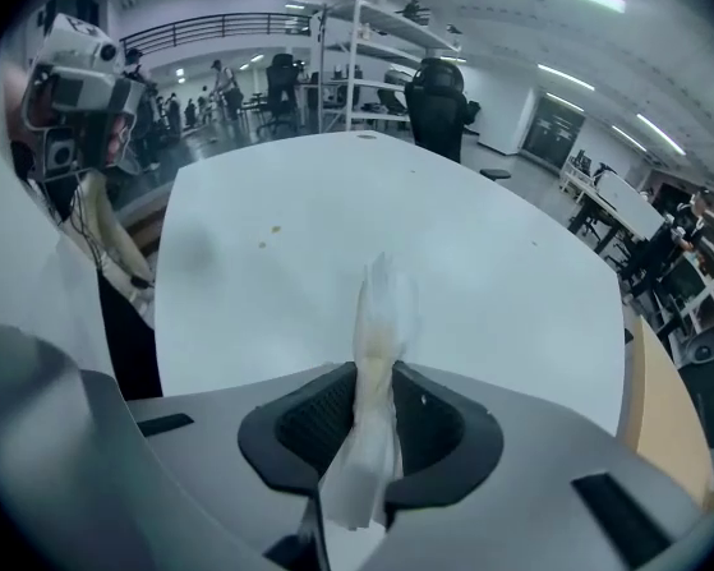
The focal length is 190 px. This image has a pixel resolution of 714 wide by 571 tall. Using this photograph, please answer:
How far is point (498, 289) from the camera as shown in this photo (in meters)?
0.167

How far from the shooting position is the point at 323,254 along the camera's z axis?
183 millimetres

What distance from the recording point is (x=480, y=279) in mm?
174

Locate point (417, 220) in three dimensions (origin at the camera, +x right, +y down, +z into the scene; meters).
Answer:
(0.075, -0.082, 0.227)

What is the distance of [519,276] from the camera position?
0.585 feet

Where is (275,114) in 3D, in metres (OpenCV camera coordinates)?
(-1.323, -2.606, 2.255)

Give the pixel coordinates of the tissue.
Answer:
(377,317)

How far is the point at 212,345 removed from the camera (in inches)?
4.90

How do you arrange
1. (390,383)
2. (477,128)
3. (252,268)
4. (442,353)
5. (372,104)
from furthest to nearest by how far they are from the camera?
(477,128) > (372,104) > (252,268) > (442,353) > (390,383)

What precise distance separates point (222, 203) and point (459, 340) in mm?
330

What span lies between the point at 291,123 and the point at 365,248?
3746 mm

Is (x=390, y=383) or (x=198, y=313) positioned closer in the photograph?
(x=390, y=383)

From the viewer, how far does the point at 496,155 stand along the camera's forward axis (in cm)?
380.6

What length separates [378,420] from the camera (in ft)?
0.334

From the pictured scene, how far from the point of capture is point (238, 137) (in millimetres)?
2522

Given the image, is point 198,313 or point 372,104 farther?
point 372,104

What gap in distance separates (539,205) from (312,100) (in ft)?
14.024

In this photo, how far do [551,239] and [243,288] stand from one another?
1.449ft
